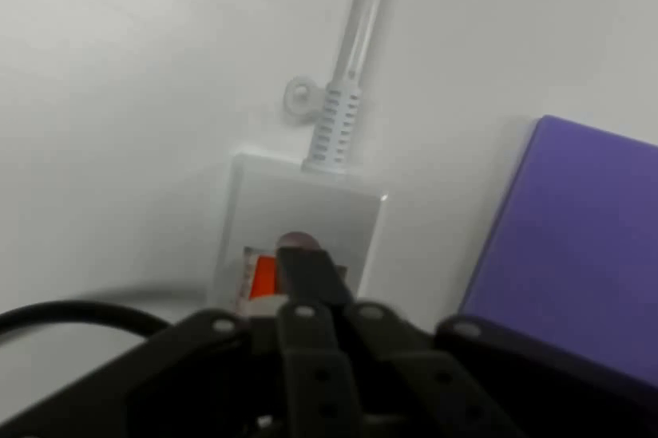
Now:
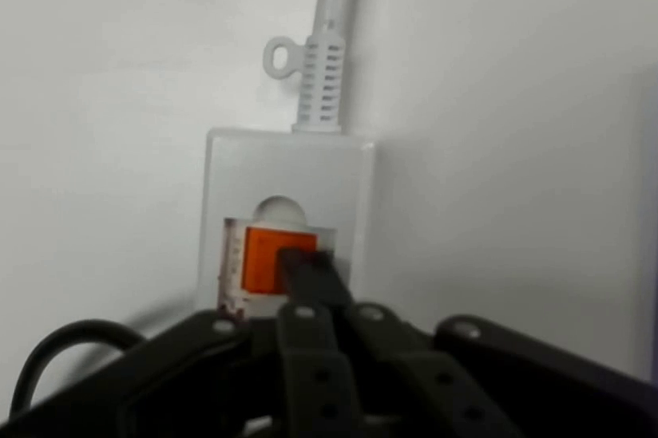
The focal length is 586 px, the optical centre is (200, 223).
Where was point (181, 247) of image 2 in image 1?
[93, 146]
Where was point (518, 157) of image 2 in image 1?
[410, 156]
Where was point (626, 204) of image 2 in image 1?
[472, 218]
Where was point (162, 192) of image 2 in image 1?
[90, 86]
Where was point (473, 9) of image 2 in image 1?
[419, 19]
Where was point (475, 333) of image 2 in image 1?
on the gripper
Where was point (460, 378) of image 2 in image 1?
on the gripper
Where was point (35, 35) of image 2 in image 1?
out of view
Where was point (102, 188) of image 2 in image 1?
[27, 61]
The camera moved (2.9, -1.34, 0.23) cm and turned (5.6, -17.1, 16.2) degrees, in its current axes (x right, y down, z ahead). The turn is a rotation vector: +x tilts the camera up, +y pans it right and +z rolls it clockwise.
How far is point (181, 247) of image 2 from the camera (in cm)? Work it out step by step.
Same point in image 1: (93, 146)
Lens distortion: small
Without the rotation = (93, 146) rotated by (-5.6, 17.1, -16.2) degrees = (258, 212)
Shift in x = 258 − 181 = 77 px
Pixels from centre = 258 − 200 = 58 px
Depth = (focal length × move right − pixels from centre × move ahead) / shift = (586 × 2.9 − 58 × 0.23) / 77 = (1699.4 − 13.34) / 77 = 1686.06 / 77 = 21.9 cm
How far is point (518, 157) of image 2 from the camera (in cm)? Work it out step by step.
Same point in image 1: (410, 156)
Lens distortion: small
Without the rotation = (410, 156) rotated by (-5.6, 17.1, -16.2) degrees = (606, 115)
Shift in x = 606 − 518 = 88 px
Pixels from centre = 606 − 200 = 406 px
Depth = (focal length × move right − pixels from centre × move ahead) / shift = (586 × 2.9 − 406 × 0.23) / 88 = (1699.4 − 93.38) / 88 = 1606.02 / 88 = 18.3 cm
